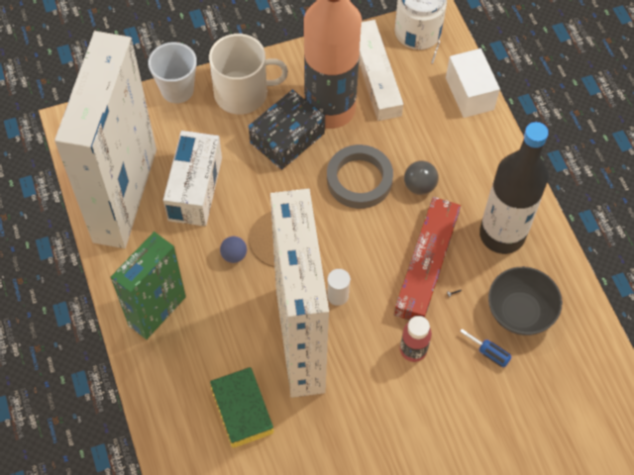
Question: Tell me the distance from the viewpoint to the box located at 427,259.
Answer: ~1.73 m

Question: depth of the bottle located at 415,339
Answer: ~1.63 m

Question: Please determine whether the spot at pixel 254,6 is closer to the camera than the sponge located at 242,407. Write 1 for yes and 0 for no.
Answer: 0

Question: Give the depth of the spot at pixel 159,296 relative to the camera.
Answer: ~1.64 m

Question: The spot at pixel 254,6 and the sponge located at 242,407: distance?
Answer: ~1.79 m

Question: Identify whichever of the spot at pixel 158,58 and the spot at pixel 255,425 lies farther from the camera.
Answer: the spot at pixel 158,58

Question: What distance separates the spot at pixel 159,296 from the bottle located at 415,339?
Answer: ~0.38 m

